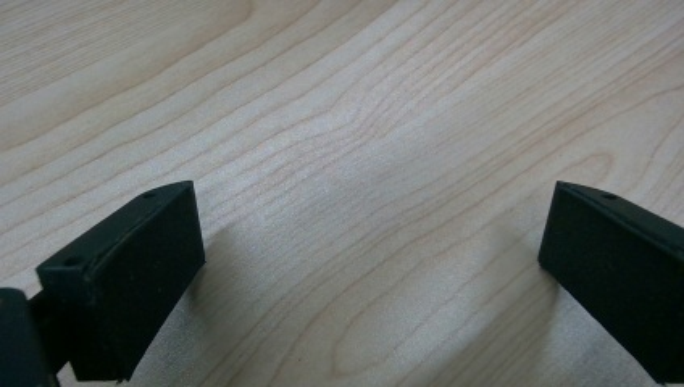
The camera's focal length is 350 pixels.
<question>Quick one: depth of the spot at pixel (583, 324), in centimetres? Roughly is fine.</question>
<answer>about 9 cm</answer>
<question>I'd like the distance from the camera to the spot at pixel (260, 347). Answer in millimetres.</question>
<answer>about 88 mm</answer>
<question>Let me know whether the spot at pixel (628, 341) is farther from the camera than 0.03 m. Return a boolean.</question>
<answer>true</answer>
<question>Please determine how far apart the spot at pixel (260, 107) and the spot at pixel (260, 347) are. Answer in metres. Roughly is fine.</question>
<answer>about 0.07 m</answer>
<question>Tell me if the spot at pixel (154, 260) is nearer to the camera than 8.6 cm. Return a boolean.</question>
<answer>true</answer>
